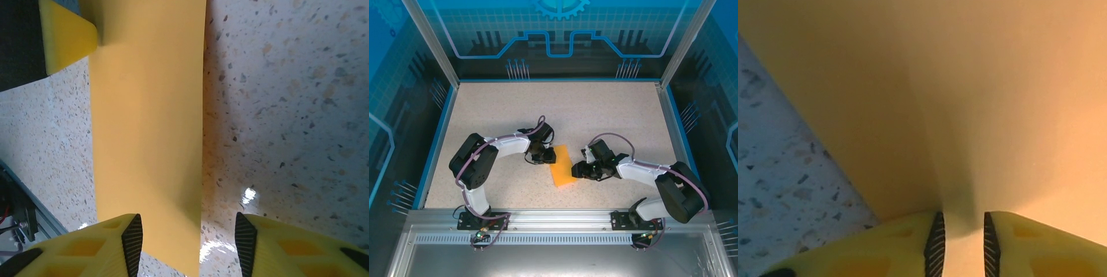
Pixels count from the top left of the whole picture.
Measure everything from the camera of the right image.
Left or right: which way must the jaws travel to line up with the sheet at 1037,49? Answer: right
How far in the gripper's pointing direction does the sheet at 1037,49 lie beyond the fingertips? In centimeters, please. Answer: about 1.3 cm
